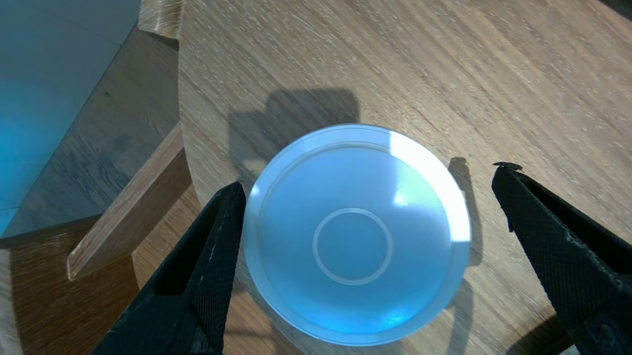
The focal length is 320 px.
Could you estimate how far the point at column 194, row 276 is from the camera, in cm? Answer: 6.9
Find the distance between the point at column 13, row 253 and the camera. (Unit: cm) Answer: 20.5
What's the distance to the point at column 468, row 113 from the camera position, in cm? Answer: 14.9
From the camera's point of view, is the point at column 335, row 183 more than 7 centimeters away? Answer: yes
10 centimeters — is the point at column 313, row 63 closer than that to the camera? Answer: no
